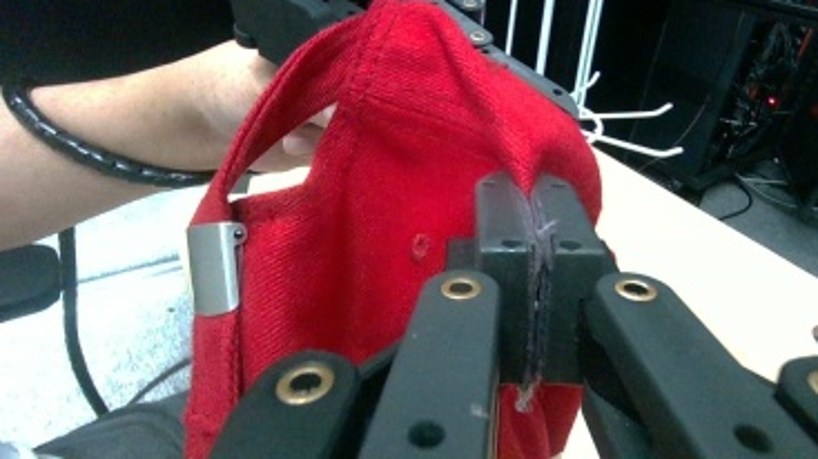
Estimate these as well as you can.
Operator: In the actual world, the cap at [380, 201] is how far from the small metal strap buckle at [212, 266]?
Robot: Around 0.039 m, point to point.
Operator: So how long's the small metal strap buckle?
Robot: 0.019 m or so.
